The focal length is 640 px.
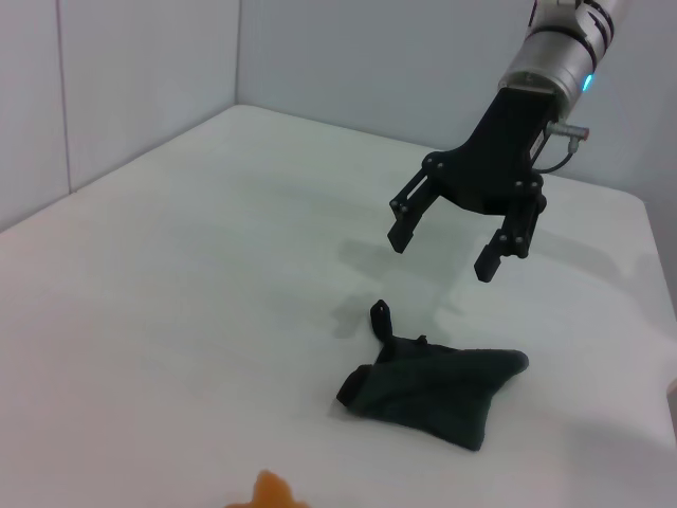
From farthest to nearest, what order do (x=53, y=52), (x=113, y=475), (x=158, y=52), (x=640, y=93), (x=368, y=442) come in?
(x=640, y=93) → (x=158, y=52) → (x=53, y=52) → (x=368, y=442) → (x=113, y=475)

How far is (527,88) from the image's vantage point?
48.7 cm

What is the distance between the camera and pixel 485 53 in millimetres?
854

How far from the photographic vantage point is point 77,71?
621 mm

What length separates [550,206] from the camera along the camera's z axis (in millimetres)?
812

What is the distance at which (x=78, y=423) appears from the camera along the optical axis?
40.4 cm

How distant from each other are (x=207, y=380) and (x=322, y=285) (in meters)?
0.161

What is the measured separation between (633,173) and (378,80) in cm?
36.8

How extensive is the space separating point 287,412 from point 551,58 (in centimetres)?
32.3

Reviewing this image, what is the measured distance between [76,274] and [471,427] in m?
0.339

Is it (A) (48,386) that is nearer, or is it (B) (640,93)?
(A) (48,386)

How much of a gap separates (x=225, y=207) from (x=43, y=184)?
0.575 feet

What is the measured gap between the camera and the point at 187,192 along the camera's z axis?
70.4 centimetres

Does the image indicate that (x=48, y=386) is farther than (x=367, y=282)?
No

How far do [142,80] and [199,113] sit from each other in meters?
0.157

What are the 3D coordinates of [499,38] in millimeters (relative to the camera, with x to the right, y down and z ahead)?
(217, -283, 841)

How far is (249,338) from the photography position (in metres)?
0.501

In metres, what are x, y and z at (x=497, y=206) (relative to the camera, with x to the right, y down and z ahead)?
(0.119, -0.036, 0.463)

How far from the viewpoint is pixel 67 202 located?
2.115ft

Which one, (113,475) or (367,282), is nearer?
(113,475)

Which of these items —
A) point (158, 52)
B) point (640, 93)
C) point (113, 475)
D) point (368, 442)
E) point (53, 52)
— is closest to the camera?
point (113, 475)

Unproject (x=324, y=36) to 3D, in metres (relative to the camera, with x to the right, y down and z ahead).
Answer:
(-0.010, -0.308, 0.904)

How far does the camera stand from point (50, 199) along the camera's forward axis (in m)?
0.636
